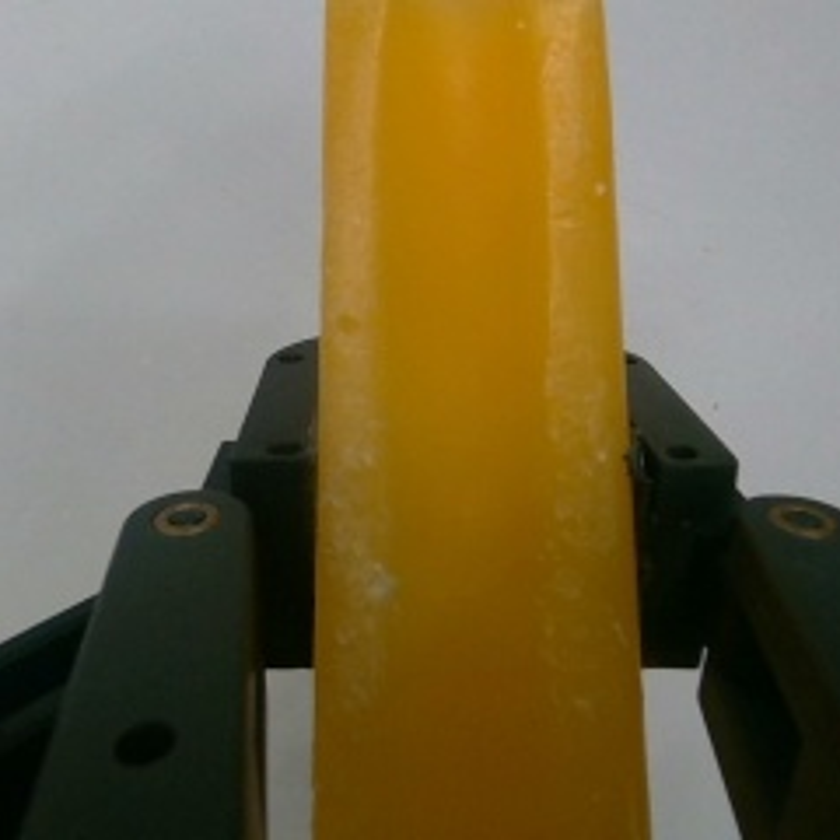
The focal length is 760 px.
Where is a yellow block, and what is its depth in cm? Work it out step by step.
Location: (477, 621)
Edge pixels: (320, 420), (624, 420)
Span in the image = 624 - 320 = 304 px
Physical span: about 3.2 cm
Depth = focal length * physical span / span in the image = 760 * 3.2 / 304 = 8.0 cm
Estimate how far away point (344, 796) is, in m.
0.073
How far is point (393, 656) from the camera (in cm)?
7.5
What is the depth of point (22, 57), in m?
0.206
